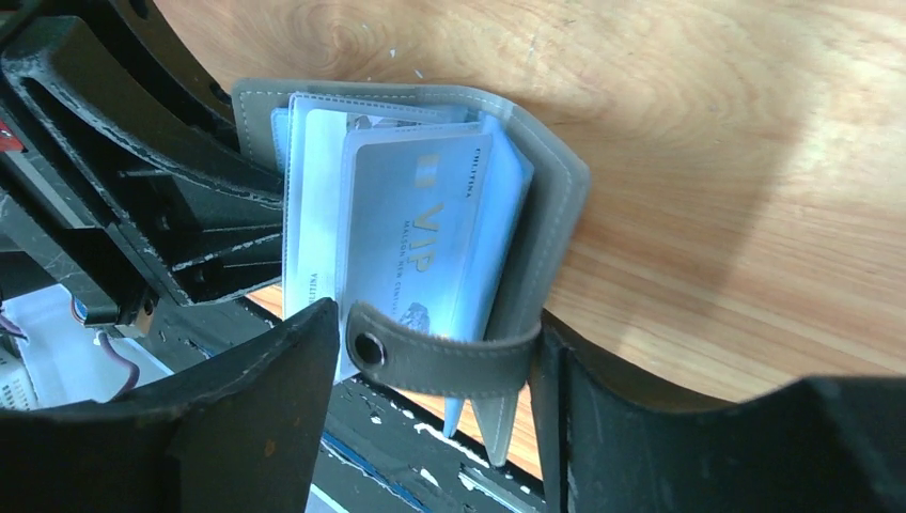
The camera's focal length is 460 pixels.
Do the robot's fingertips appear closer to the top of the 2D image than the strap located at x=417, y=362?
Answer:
yes
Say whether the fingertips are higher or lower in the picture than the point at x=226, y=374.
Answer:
higher
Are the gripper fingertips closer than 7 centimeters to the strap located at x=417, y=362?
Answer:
yes
